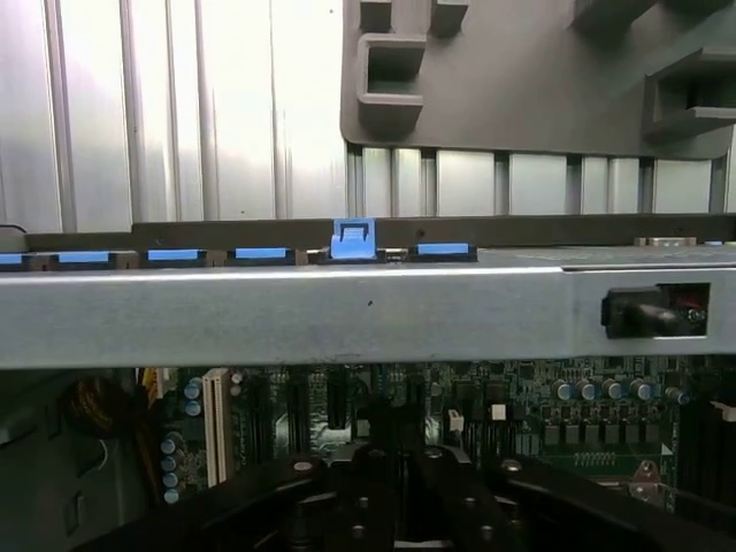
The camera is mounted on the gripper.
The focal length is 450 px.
farther from camera (the point at x=708, y=68 vs the point at x=52, y=197) ... the point at x=52, y=197
the point at x=415, y=79 compared to the point at x=436, y=286, nearer ... the point at x=436, y=286
the point at x=697, y=438/the point at x=17, y=434 farther from lens ... the point at x=697, y=438
Distance (the point at x=17, y=434, the point at x=415, y=79) ... 8.9 inches
3D distance between the point at x=436, y=286 and the point at x=697, y=438 ... 9.4 inches
camera range to the point at x=71, y=408 ... 6.6 inches
Euclidean the point at x=708, y=68–the point at x=52, y=197 ... 13.1 inches
